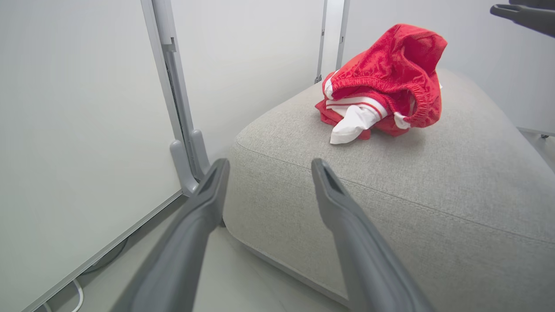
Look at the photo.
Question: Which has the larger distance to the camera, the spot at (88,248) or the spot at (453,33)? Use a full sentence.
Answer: When the spot at (88,248) and the spot at (453,33) are compared by camera distance, the farther is the spot at (453,33).

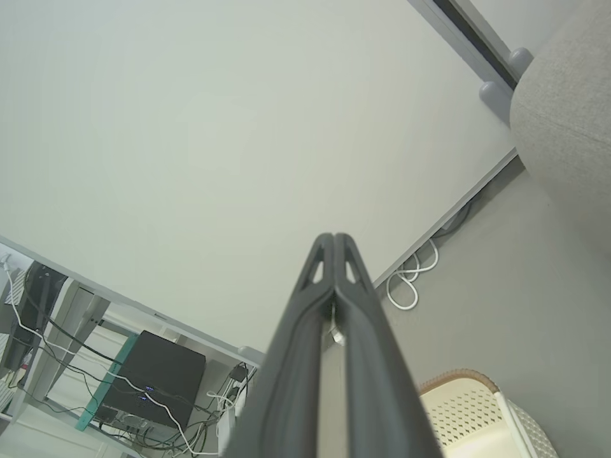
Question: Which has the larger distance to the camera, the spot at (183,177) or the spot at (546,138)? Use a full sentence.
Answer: When the spot at (183,177) and the spot at (546,138) are compared by camera distance, the farther is the spot at (183,177).

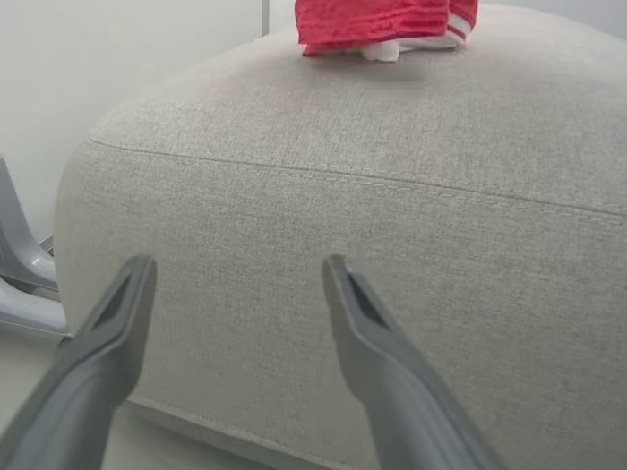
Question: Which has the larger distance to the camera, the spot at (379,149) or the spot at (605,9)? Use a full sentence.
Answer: When the spot at (379,149) and the spot at (605,9) are compared by camera distance, the farther is the spot at (605,9).

